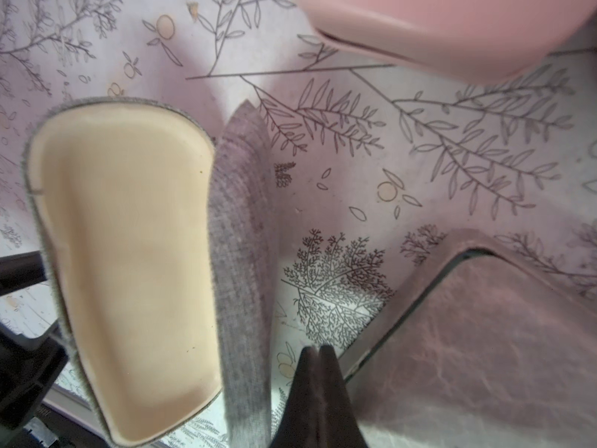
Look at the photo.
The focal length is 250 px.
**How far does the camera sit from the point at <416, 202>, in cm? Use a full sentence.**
The distance between the lens and the point at <416, 202> is 9.5 centimeters.

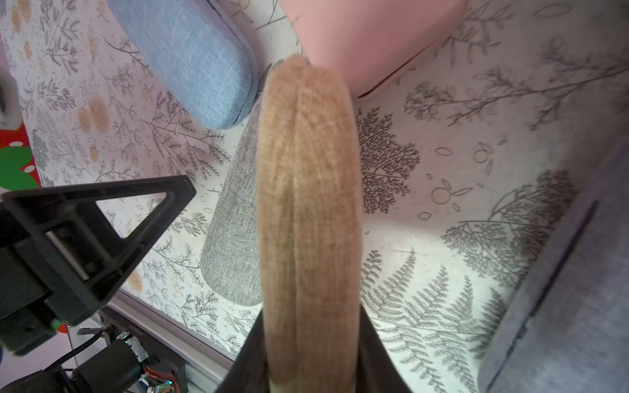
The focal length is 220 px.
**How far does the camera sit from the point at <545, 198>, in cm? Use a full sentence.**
The distance between the lens and the point at <545, 198> is 11.2 centimeters.

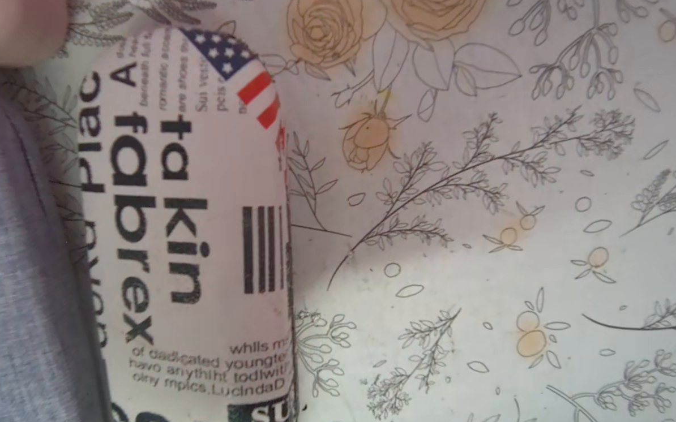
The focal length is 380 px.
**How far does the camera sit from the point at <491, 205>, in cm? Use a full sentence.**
The distance between the lens and the point at <491, 205> is 14.3 centimeters.

